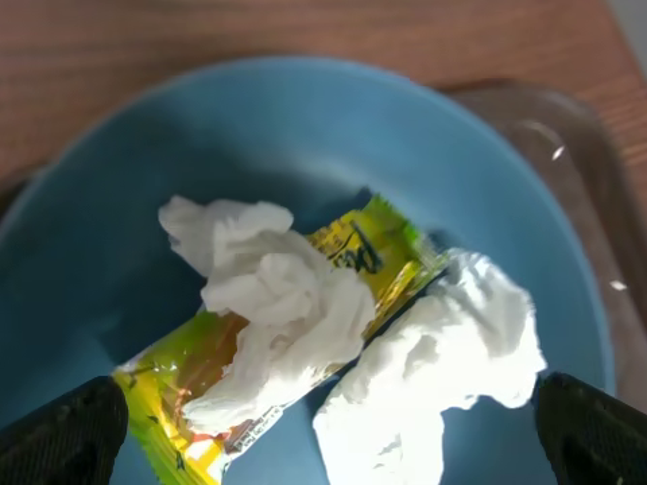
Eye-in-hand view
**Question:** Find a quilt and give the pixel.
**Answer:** This image doesn't seem to have a quilt in it.

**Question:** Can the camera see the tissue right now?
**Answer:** yep

